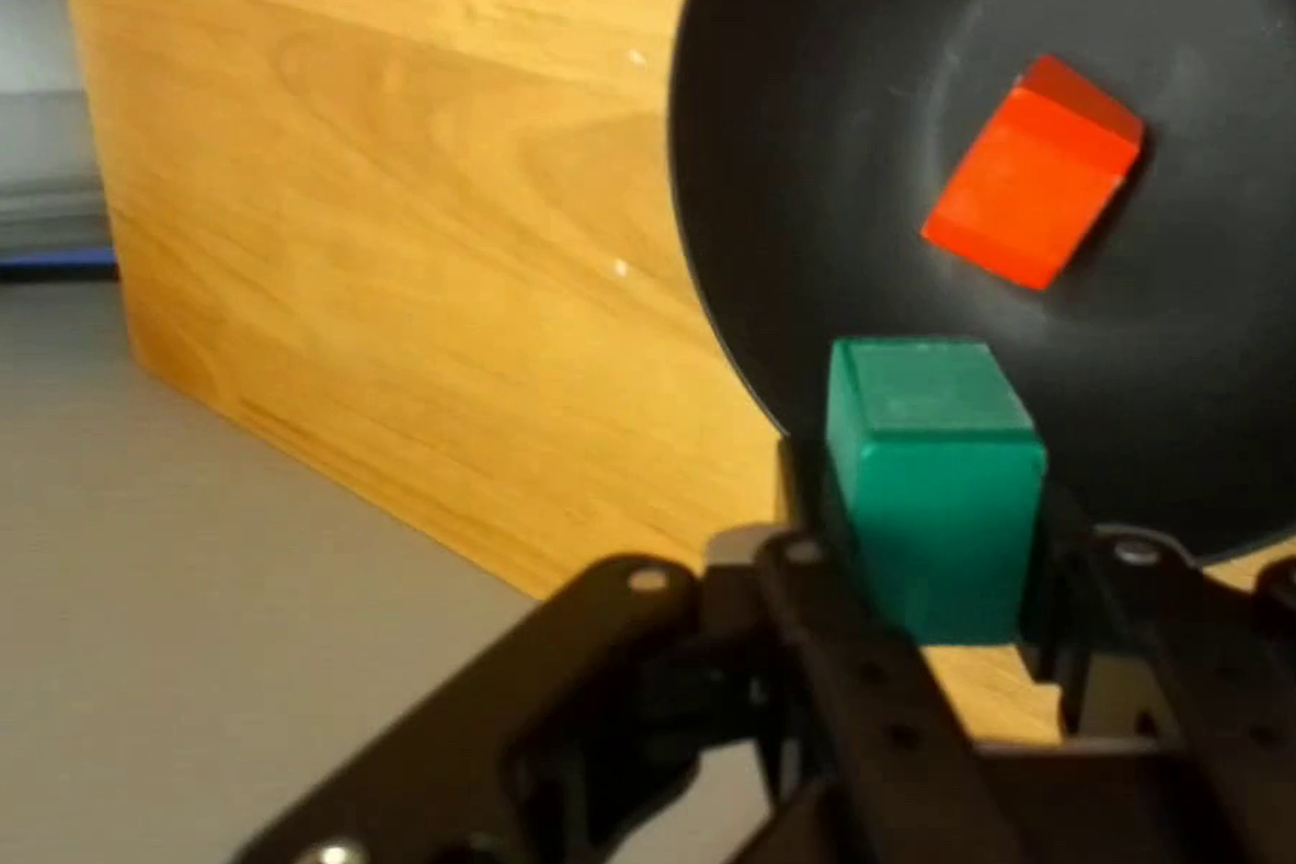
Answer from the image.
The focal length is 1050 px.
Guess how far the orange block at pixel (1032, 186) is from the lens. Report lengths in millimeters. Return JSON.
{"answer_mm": 242}

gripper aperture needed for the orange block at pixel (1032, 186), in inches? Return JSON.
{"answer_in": 2}

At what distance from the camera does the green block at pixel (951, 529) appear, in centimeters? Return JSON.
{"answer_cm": 14}

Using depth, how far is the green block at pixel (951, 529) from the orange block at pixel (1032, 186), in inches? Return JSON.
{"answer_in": 5}

